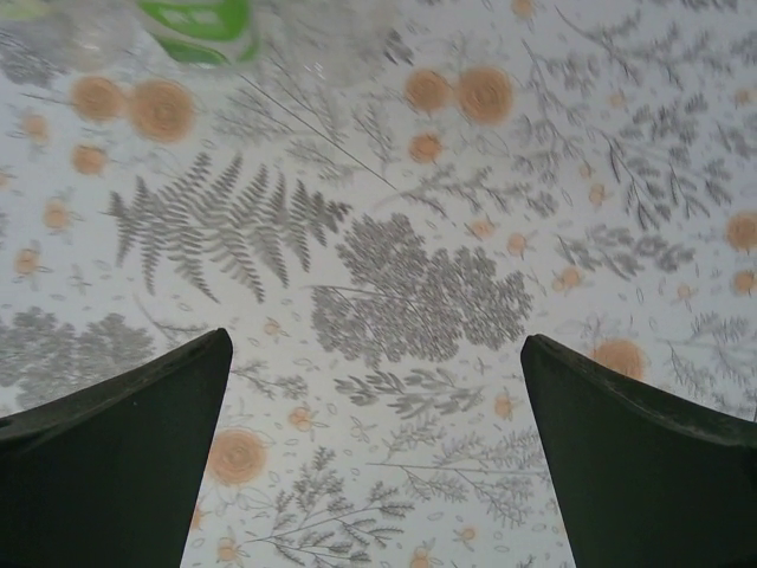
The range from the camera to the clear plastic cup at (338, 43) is 12 inches.
